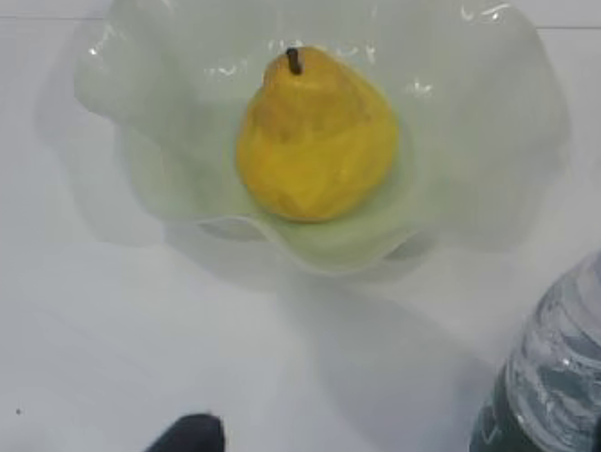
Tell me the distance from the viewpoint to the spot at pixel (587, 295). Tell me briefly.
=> About 243mm from the camera.
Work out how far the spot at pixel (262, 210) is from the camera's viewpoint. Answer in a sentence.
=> That's 407mm.
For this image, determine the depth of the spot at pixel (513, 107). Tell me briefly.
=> Depth: 424mm.
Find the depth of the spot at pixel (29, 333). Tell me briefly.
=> Roughly 377mm from the viewpoint.
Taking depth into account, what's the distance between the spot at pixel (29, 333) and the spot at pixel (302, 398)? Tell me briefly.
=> Roughly 114mm in a straight line.
